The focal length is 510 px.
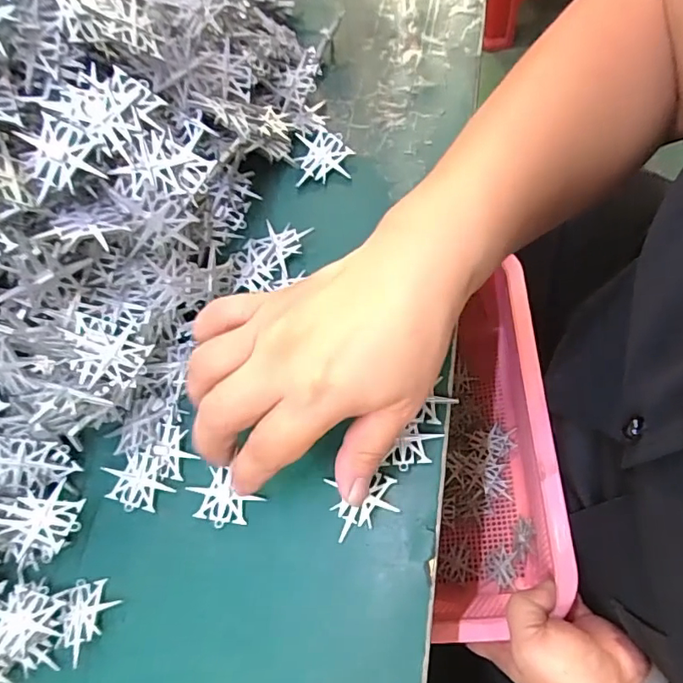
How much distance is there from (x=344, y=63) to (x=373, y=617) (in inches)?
13.67

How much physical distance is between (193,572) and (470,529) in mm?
225

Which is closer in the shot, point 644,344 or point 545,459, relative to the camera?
point 644,344

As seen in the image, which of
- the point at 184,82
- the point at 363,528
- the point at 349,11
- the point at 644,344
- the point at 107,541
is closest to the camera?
the point at 644,344

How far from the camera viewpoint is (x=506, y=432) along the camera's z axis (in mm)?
417

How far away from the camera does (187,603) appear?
0.254m

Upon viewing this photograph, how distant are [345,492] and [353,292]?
90 mm

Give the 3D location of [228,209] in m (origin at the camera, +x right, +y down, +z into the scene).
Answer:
(-0.063, -0.075, 0.330)

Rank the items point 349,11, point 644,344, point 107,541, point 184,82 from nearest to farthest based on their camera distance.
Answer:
point 644,344 → point 107,541 → point 184,82 → point 349,11

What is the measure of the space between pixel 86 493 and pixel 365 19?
353 mm

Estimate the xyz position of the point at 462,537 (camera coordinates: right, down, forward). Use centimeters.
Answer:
(10.0, 16.1, 38.7)

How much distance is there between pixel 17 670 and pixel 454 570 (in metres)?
0.278

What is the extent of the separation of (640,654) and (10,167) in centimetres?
40.0

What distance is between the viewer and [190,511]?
0.271 meters

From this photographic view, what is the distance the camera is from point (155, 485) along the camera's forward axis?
28.0cm

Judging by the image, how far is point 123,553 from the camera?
273 millimetres

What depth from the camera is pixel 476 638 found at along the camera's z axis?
0.937 ft

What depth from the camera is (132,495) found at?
11.03 inches

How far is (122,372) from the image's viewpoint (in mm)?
273

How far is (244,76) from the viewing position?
0.334 metres

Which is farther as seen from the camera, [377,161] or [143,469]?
[377,161]

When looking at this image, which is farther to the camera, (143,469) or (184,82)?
(184,82)

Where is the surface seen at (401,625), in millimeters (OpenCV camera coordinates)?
(29, 137, 227)
